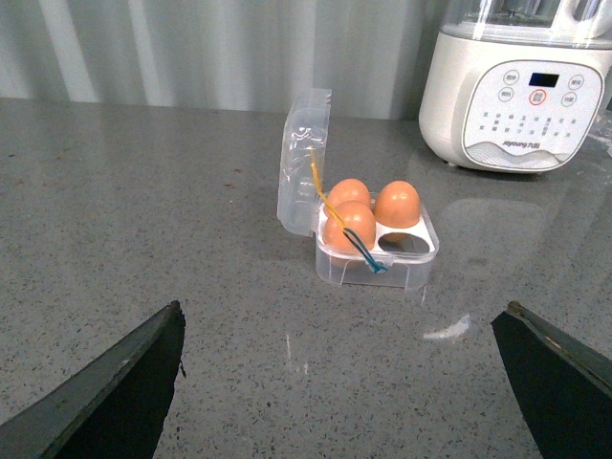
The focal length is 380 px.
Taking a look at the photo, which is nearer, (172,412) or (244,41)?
(172,412)

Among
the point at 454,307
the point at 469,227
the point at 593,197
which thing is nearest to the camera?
the point at 454,307

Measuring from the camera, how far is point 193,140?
59.7 centimetres

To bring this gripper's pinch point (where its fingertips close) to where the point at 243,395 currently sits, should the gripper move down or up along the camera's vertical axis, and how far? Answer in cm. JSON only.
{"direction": "down", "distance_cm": 7.5}

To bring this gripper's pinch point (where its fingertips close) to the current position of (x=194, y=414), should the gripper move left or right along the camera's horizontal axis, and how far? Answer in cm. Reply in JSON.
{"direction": "left", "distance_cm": 7.2}

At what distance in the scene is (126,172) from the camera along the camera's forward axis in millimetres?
485

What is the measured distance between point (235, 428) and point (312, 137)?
19.5cm

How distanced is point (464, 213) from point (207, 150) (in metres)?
0.365

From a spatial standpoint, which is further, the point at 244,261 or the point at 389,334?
the point at 244,261

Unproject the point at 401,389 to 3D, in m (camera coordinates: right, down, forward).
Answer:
(0.060, 0.096, 0.238)

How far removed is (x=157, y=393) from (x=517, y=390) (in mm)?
85

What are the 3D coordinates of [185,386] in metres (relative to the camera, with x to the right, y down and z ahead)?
(-0.074, 0.093, 0.232)

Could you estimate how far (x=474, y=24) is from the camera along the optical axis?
0.475 metres

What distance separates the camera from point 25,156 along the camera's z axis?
1.685ft

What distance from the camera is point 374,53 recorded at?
68.7 cm

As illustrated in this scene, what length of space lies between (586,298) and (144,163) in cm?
51.5

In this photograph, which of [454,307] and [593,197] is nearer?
[454,307]

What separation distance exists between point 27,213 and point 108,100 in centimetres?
44.9

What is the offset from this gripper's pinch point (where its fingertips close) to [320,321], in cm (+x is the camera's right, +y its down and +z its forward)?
(0.3, 4.2, 18.1)

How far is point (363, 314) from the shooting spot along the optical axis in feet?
0.954

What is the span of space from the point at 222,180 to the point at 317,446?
34.7 centimetres

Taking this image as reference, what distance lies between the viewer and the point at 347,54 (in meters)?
0.691

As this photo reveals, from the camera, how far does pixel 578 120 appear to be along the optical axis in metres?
0.459

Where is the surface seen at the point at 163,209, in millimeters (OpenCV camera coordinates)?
(-153, -28, 410)

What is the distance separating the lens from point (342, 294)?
0.309 meters

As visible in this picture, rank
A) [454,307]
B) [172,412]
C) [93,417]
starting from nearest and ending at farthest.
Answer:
[93,417] → [172,412] → [454,307]

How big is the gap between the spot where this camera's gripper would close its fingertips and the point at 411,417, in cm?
15.7
